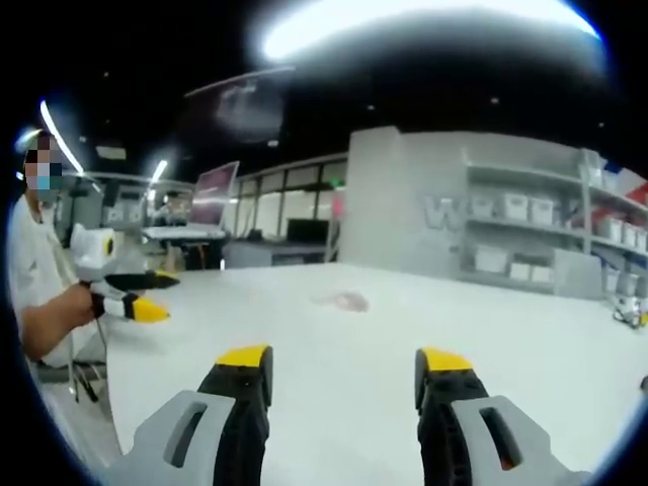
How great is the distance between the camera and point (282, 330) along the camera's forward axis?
0.328 m

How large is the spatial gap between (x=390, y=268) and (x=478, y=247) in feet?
4.085

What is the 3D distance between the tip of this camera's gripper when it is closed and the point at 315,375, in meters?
0.134

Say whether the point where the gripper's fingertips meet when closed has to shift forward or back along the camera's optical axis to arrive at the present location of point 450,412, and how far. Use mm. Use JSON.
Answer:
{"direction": "back", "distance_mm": 79}

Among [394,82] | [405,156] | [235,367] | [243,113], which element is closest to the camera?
[235,367]

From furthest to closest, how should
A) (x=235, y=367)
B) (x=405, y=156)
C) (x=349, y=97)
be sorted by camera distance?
(x=405, y=156) → (x=349, y=97) → (x=235, y=367)

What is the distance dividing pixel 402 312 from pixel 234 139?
75.5 centimetres

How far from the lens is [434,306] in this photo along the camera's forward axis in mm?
550

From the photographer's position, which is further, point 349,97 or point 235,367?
point 349,97

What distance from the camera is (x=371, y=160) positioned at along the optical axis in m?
2.969

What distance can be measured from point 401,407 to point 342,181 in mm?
3914

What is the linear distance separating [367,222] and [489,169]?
180.9 centimetres

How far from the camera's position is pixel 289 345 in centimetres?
28.1

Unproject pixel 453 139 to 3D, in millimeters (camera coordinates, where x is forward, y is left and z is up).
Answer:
(2399, -1613, 1566)

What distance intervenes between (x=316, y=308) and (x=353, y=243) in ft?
8.765

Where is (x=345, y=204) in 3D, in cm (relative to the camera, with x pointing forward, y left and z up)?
(315.8, -11.6, 69.9)

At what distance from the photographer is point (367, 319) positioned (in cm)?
42.6

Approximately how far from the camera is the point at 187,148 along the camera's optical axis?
0.636 metres

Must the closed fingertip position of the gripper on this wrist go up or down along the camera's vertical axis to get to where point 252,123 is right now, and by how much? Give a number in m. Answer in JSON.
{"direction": "up", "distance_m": 0.493}

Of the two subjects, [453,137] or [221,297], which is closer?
[221,297]

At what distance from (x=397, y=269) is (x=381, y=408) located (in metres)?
2.791

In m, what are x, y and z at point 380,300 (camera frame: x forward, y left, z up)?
(0.588, -0.119, -0.140)

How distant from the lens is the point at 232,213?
5.353m

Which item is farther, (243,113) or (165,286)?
(243,113)

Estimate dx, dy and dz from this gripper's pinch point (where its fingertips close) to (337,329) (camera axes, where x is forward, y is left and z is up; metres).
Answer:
(0.234, 0.012, -0.084)

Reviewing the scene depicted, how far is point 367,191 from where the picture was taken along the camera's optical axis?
3012 millimetres

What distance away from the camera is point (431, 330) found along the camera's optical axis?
14.91 inches
